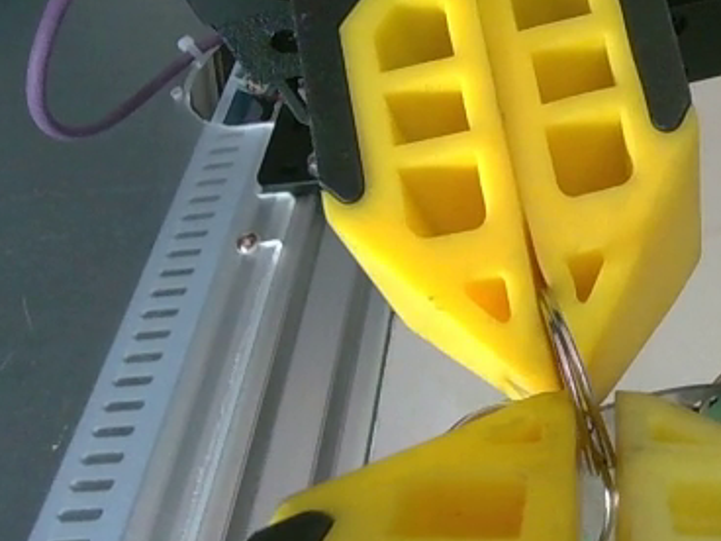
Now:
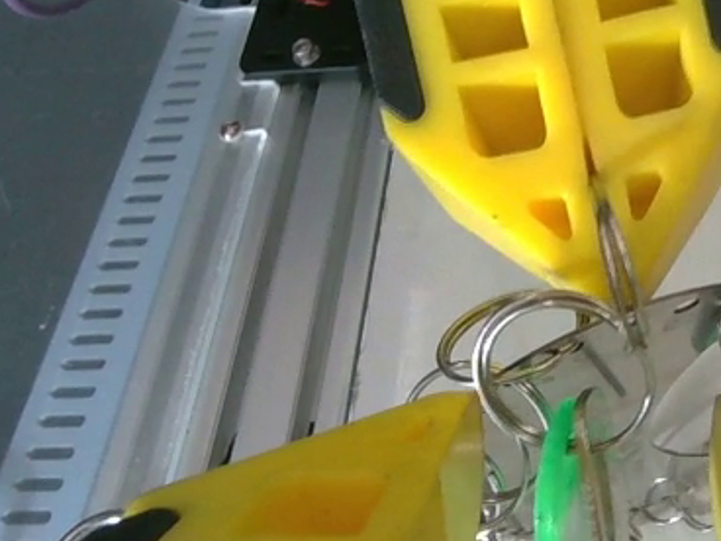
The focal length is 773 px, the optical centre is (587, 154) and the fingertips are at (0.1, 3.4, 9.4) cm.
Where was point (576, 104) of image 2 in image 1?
[516, 184]
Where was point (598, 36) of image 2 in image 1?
[539, 118]
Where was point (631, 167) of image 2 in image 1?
[572, 246]
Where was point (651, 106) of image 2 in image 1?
[594, 186]
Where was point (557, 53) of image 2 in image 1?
[497, 135]
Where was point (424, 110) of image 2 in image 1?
[364, 192]
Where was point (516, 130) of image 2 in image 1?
[459, 213]
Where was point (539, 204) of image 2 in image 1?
[477, 285]
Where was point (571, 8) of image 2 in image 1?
[512, 93]
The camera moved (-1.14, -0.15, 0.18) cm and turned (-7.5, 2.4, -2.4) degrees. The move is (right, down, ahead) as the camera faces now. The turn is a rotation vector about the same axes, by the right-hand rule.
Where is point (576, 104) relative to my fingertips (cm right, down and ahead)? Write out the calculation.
Match in image 1: (516, 184)
Lens distortion: small
Corrected for the turn = (516, 184) rotated by (7.5, -2.4, 2.4) degrees = (484, 79)
Disparity in x = 484 - 576 = -92 px
Pixels from centre = 484 - 587 = -103 px
Depth = (focal length * move right - pixels from centre * move ahead) / disparity = (773 * (-1.14) - (-103) * 0.18) / (-92) = (-881.22 - (-18.54)) / (-92) = -862.68 / (-92) = 9.4 cm
Right of the camera = (x - centre x) * depth / focal length = (576 - 587) * 9.4 / 773 = -0.1 cm
Down from the camera = (y - centre y) * depth / focal length = (104 - 154) * 9.4 / 773 = -0.6 cm
Offset = (right, down, depth) - fingertips = (-0.1, -0.6, 9.4) - (0.1, 3.4, 9.4) = (-0.2, -4.0, 0.0) cm
If I closed now, would that point be between the fingertips? no
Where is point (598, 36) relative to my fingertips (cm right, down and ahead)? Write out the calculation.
Match in image 1: (539, 118)
Lens distortion: small
Corrected for the turn = (539, 118) rotated by (7.5, -2.4, 2.4) degrees = (509, 12)
Disparity in x = 509 - 598 = -89 px
Pixels from centre = 509 - 587 = -78 px
Depth = (focal length * move right - pixels from centre * move ahead) / disparity = (773 * (-1.14) - (-78) * 0.18) / (-89) = (-881.22 - (-14.04)) / (-89) = -867.18 / (-89) = 9.7 cm
Right of the camera = (x - centre x) * depth / focal length = (598 - 587) * 9.7 / 773 = 0.1 cm
Down from the camera = (y - centre y) * depth / focal length = (36 - 154) * 9.7 / 773 = -1.5 cm
Offset = (right, down, depth) - fingertips = (0.1, -1.5, 9.7) - (0.1, 3.4, 9.4) = (0.0, -4.9, 0.3) cm
If I closed now, would that point be between the fingertips? no
